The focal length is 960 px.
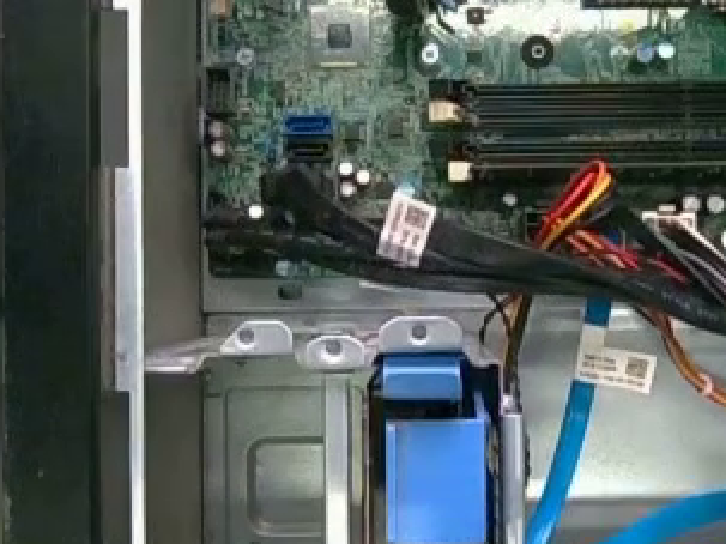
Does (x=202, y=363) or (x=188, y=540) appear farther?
(x=188, y=540)

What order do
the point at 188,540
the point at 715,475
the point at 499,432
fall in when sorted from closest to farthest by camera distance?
1. the point at 499,432
2. the point at 188,540
3. the point at 715,475

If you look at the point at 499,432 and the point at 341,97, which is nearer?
the point at 499,432

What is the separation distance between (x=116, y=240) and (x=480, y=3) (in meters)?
0.195

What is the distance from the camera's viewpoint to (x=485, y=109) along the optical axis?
0.328 metres

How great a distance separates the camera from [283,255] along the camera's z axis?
11.62 inches

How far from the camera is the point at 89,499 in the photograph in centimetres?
18.6

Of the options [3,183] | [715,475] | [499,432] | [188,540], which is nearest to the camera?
[3,183]

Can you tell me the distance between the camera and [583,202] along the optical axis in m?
0.271

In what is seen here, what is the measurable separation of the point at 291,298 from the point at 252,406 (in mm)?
43

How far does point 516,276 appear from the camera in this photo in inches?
10.64

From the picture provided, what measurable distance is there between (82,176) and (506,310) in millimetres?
147

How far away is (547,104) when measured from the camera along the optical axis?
1.079 feet

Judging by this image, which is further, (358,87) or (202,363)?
(358,87)

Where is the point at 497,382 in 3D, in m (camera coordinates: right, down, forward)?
(0.030, 0.024, 0.210)

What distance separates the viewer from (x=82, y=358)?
186 millimetres

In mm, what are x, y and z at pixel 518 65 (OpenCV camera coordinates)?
(56, -74, 338)

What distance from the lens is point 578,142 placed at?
326 mm

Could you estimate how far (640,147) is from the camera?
32.4cm

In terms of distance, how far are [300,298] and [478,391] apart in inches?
5.94

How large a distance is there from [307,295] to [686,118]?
0.488 feet

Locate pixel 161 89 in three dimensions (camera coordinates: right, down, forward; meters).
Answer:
(-0.059, -0.054, 0.285)

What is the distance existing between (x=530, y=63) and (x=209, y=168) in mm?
121
